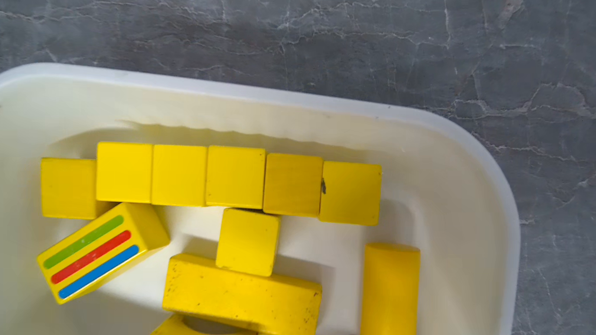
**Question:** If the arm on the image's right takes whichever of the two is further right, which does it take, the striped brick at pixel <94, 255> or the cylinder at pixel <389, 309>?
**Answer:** the cylinder

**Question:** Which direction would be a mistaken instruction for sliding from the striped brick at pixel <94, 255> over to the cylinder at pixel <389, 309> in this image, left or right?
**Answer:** left

